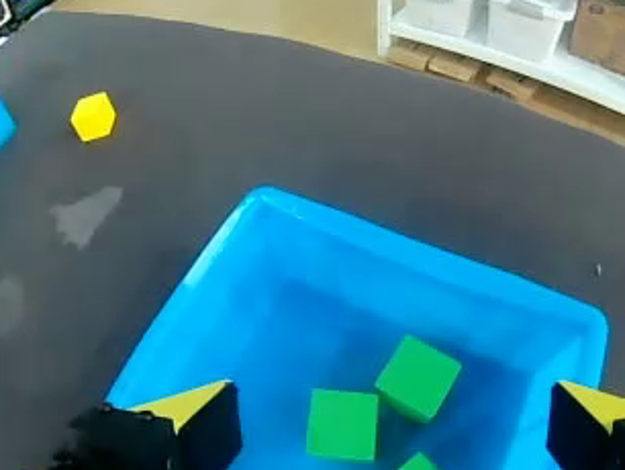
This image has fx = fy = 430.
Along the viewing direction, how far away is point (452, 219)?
about 26.4 cm
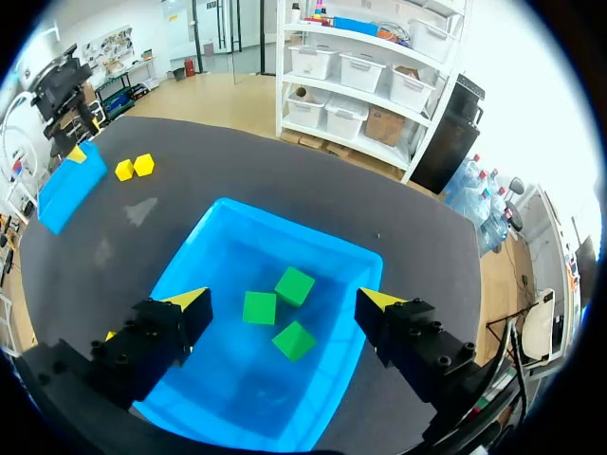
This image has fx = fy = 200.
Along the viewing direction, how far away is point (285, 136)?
about 156.4 cm
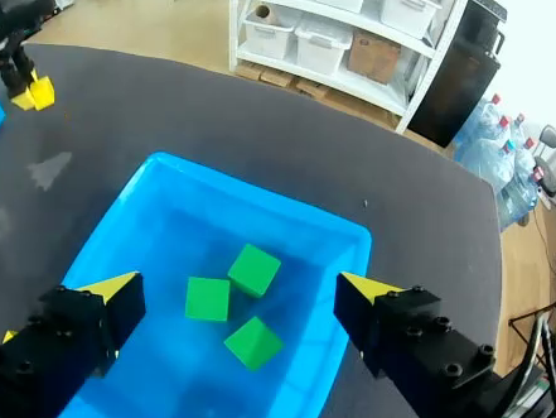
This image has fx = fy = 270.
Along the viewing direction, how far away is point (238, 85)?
about 33.9 cm
